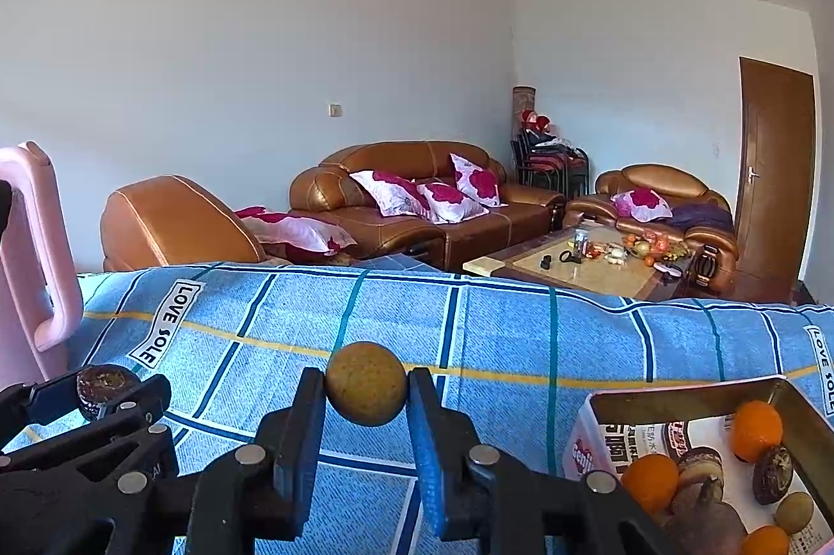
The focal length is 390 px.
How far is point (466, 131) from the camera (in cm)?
343.6
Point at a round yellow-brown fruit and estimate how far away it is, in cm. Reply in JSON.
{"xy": [365, 378], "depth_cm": 11.2}
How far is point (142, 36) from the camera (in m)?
1.619
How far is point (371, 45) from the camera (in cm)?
258.1
